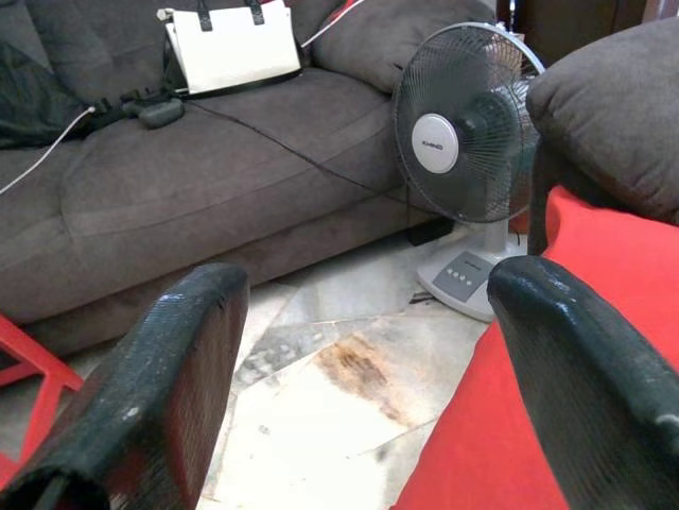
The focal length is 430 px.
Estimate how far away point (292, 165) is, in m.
0.833
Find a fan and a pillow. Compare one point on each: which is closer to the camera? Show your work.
Fan: at (465, 132), depth ≈ 67.3 cm
Pillow: at (373, 41), depth ≈ 89.2 cm
Compare the depths: 67.3 < 89.2
Closer: fan
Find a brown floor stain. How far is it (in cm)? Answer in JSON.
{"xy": [354, 366], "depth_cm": 85.6}
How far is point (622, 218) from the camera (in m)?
0.410
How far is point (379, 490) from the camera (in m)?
0.664
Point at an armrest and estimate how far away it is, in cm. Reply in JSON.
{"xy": [185, 340], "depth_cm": 6.6}
